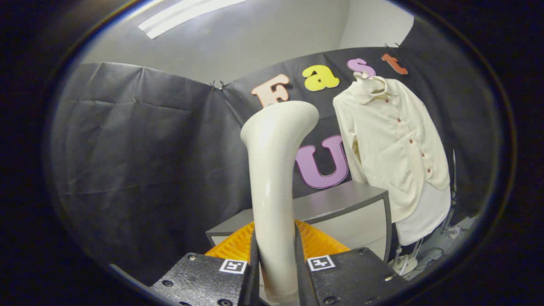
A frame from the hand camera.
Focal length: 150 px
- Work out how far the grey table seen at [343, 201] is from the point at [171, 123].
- Roughly 28.8 inches.
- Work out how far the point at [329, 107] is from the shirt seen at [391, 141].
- Roughly 18.7 inches.
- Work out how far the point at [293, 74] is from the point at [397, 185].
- Roughly 37.5 inches.
